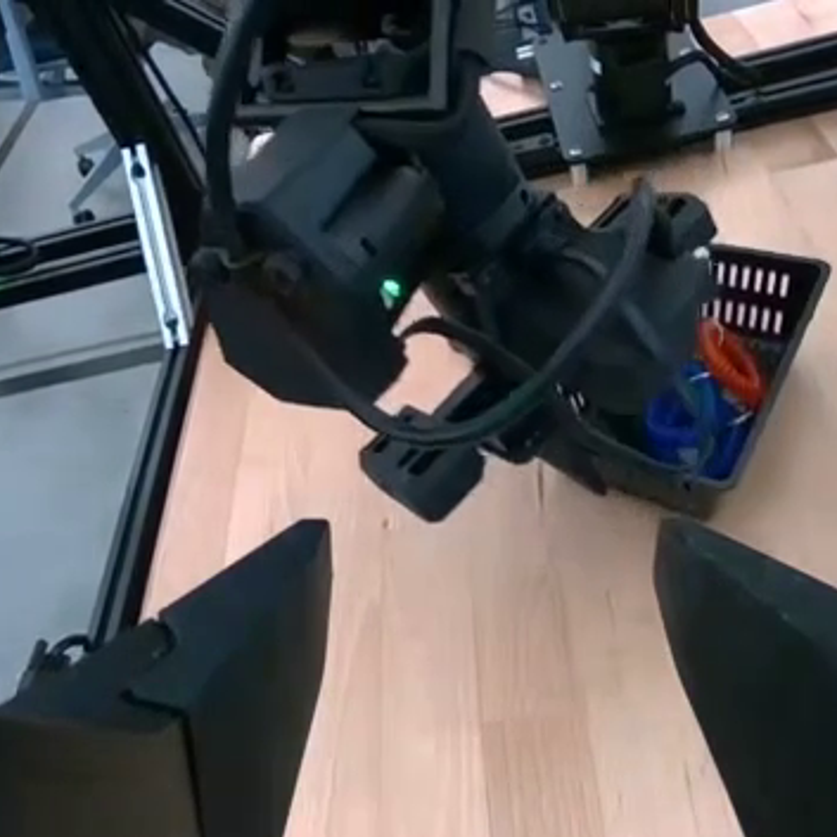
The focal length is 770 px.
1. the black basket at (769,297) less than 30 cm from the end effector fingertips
no
